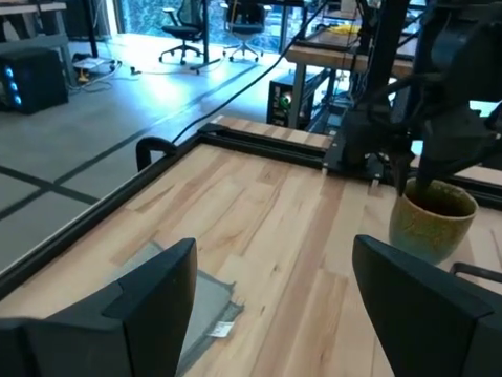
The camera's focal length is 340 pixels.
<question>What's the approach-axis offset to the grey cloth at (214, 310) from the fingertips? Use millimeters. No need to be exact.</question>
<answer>252</answer>
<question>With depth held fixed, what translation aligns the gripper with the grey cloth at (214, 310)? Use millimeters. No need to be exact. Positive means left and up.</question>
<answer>(46, -227)</answer>
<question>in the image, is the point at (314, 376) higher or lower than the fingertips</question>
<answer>lower</answer>
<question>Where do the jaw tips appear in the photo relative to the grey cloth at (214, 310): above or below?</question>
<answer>above</answer>
